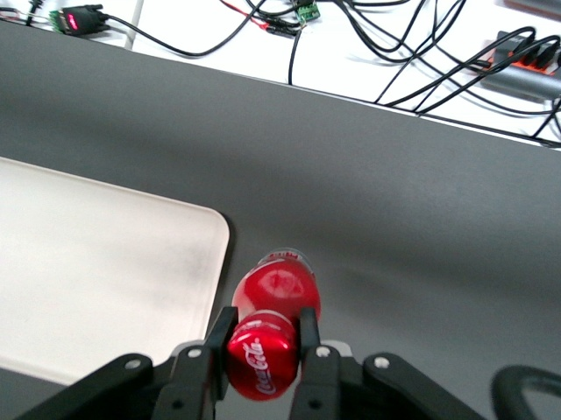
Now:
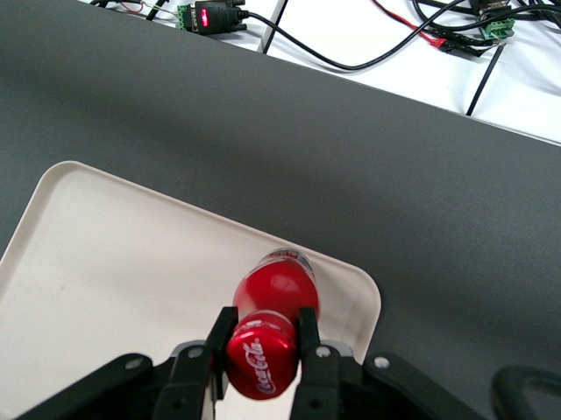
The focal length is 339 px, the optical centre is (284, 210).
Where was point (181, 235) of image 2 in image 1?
[82, 202]
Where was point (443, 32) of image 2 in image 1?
[267, 17]
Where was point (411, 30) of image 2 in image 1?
[244, 17]
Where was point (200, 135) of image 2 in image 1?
[85, 122]
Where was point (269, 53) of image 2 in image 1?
[134, 48]
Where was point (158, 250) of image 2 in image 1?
[66, 215]
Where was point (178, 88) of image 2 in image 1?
[62, 85]
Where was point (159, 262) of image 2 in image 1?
[68, 224]
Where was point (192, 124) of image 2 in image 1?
[78, 114]
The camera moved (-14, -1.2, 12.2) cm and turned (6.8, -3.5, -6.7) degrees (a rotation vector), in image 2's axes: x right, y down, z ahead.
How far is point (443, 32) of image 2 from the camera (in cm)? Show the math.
In image 1: (267, 17)
Lens distortion: small
Without the rotation = (267, 17) rotated by (-6.8, 3.5, 6.7) degrees = (307, 67)
Parallax in x = 307 − 443 = -136 px
Pixels from centre = 307 − 284 = 23 px
Depth = (focal length × move right − pixels from centre × move ahead) / parallax = (339 × (-14) − 23 × 12.2) / (-136) = (-4746 − 280.6) / (-136) = -5026.6 / (-136) = 37.0 cm
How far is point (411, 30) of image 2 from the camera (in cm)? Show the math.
In image 1: (244, 17)
Lens distortion: small
Without the rotation = (244, 17) rotated by (-6.8, 3.5, 6.7) degrees = (286, 66)
Parallax in x = 286 − 411 = -125 px
Pixels from centre = 286 − 284 = 2 px
Depth = (focal length × move right − pixels from centre × move ahead) / parallax = (339 × (-14) − 2 × 12.2) / (-125) = (-4746 − 24.4) / (-125) = -4770.4 / (-125) = 38.2 cm
